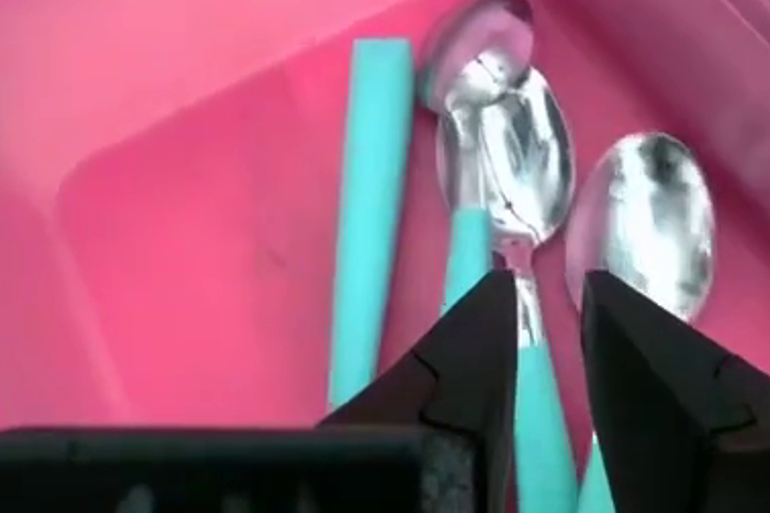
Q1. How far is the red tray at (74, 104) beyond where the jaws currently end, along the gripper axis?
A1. 3.5 in

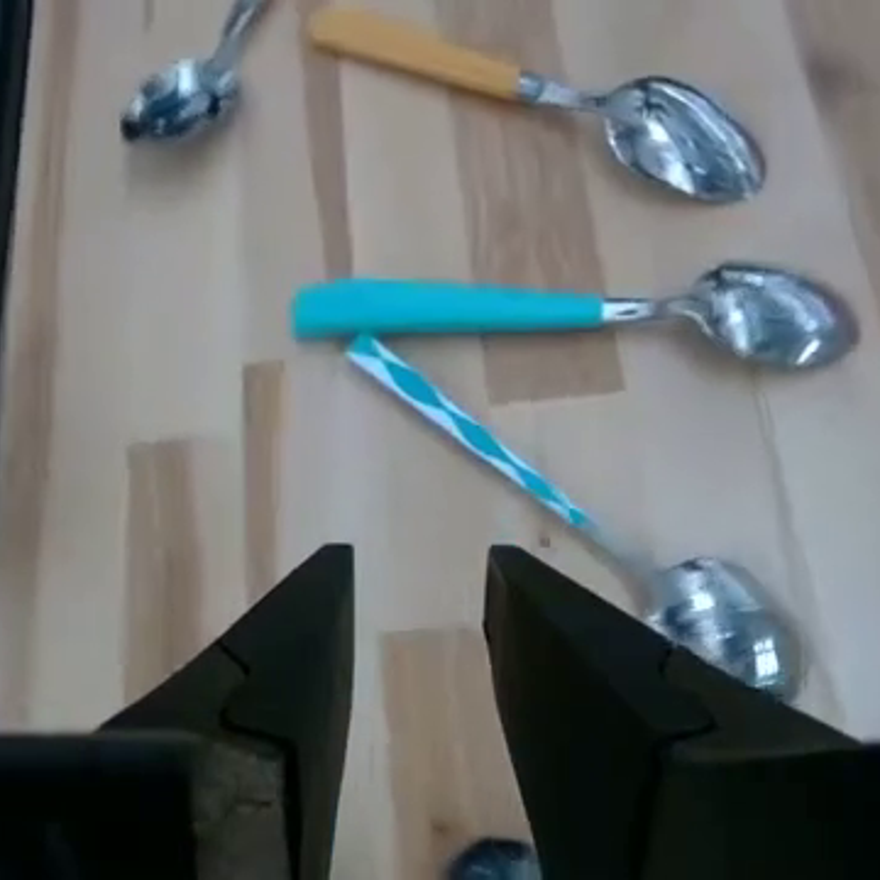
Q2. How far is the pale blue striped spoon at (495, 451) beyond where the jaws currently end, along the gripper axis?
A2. 5.9 in

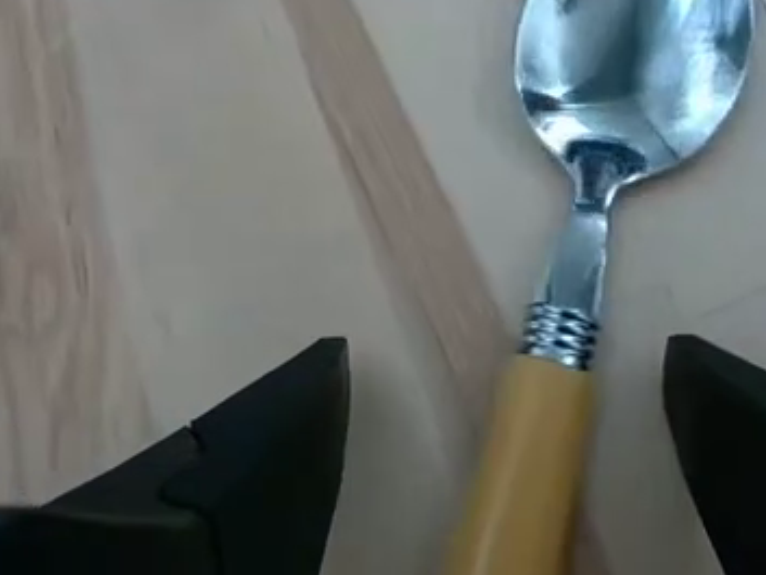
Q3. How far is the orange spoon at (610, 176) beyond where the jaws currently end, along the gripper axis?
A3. 0.7 in

